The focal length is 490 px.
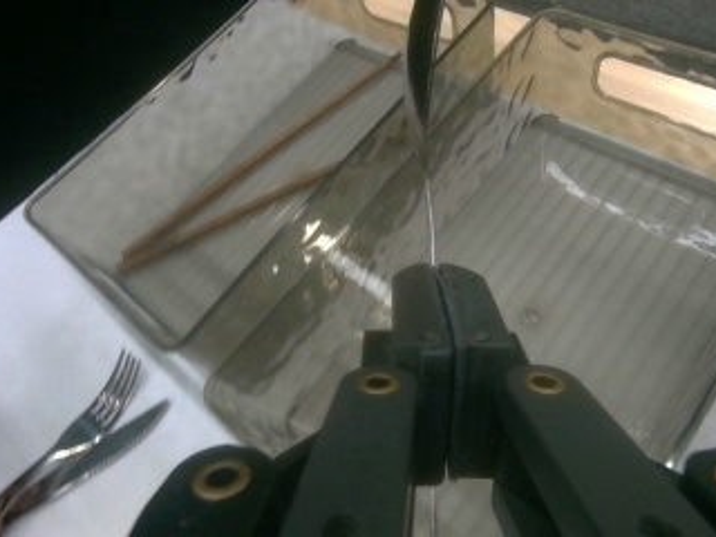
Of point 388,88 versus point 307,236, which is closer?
point 307,236

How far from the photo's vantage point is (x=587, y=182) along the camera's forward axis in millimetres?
284

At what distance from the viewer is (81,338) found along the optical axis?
332 mm

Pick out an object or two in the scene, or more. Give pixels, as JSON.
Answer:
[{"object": "spoon", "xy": [424, 68]}]

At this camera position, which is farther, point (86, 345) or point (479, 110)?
point (86, 345)

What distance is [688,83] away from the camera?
22.9 centimetres

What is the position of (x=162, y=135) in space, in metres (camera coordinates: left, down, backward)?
(0.128, -0.088, -0.329)

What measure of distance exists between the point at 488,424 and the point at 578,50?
25.1 centimetres

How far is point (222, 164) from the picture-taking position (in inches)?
14.66

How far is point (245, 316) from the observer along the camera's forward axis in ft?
0.74

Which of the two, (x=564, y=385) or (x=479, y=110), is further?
(x=479, y=110)

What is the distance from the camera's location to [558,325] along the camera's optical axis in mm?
249

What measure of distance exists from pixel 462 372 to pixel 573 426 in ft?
0.07

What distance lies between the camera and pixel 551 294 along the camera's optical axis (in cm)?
25.8

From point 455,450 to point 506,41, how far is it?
0.860ft

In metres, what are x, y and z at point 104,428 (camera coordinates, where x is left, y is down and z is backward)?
(0.148, 0.094, -0.294)

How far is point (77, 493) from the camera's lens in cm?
28.1

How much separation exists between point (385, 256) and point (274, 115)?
16.9cm
